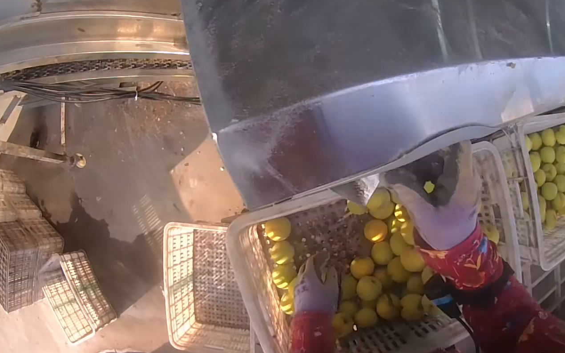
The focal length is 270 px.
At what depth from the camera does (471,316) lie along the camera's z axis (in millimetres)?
248

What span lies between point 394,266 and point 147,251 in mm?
1407

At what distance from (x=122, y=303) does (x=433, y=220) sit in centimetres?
196.6

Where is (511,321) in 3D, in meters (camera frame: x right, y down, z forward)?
(0.272, 0.173, 0.207)

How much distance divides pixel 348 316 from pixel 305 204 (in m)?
0.339

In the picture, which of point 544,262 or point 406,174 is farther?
point 544,262

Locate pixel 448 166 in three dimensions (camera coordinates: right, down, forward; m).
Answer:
(0.141, -0.011, 0.203)

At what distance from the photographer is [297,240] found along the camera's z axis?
64.5cm

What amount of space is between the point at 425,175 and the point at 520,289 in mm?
196

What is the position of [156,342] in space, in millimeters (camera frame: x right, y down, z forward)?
(-866, 1049, 1413)

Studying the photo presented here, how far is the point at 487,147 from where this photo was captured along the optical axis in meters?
0.414

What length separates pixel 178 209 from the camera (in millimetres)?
1414

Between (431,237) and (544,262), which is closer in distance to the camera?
(431,237)

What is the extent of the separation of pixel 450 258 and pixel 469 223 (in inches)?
1.86

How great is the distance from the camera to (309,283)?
38.7cm

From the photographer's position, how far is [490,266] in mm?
220

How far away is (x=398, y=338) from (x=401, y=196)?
0.399 m

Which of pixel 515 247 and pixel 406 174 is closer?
pixel 406 174

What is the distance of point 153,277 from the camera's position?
1.438 m

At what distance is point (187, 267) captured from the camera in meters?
1.149

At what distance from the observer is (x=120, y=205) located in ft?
4.954
